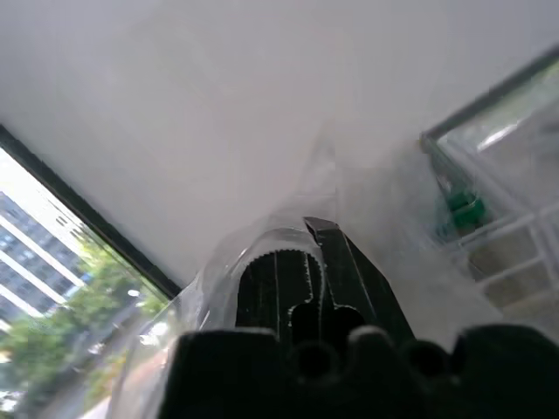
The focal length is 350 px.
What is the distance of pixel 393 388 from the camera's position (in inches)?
2.04

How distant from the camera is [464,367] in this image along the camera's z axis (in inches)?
2.09

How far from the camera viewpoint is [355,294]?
67 millimetres

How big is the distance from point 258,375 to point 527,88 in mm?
582

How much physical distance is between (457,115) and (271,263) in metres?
0.52

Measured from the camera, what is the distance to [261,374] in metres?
0.05

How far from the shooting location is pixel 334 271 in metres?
0.07

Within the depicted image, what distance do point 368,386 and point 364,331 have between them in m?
0.01

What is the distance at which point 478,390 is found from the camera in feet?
0.16

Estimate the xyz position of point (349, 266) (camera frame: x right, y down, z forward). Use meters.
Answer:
(0.016, 0.013, 0.074)

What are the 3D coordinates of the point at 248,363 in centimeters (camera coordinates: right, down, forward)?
(-0.5, 2.6, 5.6)

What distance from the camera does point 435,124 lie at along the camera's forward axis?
51.1 centimetres

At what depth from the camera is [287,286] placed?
69mm

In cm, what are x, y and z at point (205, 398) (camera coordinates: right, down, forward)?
(-1.1, 2.8, 5.0)

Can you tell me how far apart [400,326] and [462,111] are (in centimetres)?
52.6

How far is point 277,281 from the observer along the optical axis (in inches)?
2.78

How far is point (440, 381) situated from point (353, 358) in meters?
0.01
